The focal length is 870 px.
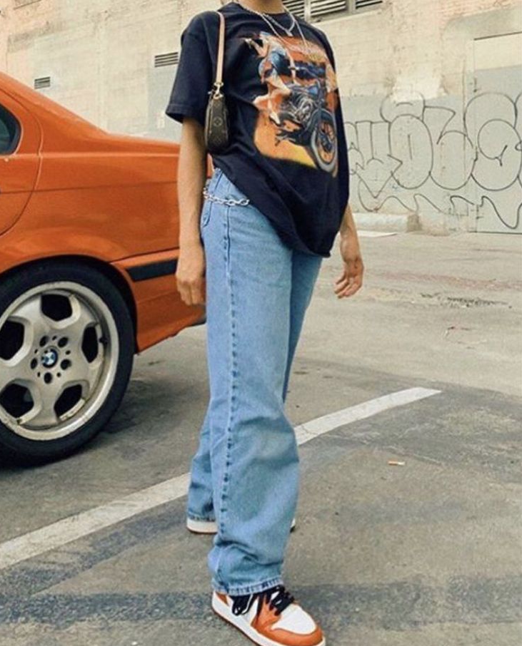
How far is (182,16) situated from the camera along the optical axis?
4.42m

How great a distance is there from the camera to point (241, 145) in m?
2.05

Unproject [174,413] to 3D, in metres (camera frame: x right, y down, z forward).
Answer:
(-0.41, 0.43, 4.12)

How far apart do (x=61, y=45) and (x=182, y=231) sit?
16.7 ft

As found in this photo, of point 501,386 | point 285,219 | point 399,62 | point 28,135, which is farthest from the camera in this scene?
point 399,62

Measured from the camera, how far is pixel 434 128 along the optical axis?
1444 cm

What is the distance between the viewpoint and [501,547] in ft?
9.59

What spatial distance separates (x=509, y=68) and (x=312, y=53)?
12.2 meters

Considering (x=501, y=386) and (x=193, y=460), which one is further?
(x=501, y=386)

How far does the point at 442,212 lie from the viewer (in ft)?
47.9

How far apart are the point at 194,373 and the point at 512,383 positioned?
1.82m

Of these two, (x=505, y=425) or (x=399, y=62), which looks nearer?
(x=505, y=425)

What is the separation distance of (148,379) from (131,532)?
76.9 inches

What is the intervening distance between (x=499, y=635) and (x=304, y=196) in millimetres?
1333

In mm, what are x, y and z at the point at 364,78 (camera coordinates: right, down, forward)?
(1818, -4308, 15254)

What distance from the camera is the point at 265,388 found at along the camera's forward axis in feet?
6.84

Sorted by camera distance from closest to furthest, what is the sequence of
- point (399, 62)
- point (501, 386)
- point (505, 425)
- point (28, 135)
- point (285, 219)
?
1. point (285, 219)
2. point (28, 135)
3. point (505, 425)
4. point (501, 386)
5. point (399, 62)

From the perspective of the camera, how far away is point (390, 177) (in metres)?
15.2

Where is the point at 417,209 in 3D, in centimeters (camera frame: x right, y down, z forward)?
(269, -195, 1493)

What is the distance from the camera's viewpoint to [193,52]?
2.06 m

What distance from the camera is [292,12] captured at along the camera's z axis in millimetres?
2464

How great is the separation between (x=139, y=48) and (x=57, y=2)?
4.73 metres

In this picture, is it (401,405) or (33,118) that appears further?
(401,405)
